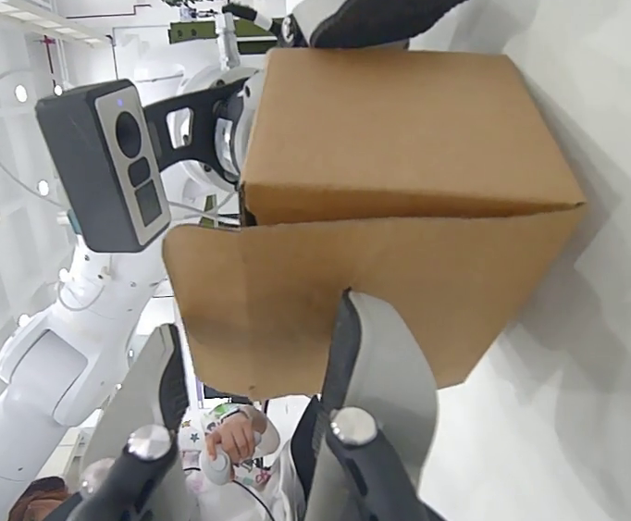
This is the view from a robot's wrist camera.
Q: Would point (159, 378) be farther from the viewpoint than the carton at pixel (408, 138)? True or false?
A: False.
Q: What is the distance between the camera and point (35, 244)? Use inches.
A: 248.8 in.
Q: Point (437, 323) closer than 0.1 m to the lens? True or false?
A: False.
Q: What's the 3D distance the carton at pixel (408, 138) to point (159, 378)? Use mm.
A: 90 mm.
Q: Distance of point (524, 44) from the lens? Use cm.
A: 15.1 cm.
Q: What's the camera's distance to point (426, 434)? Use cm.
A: 8.9 cm.
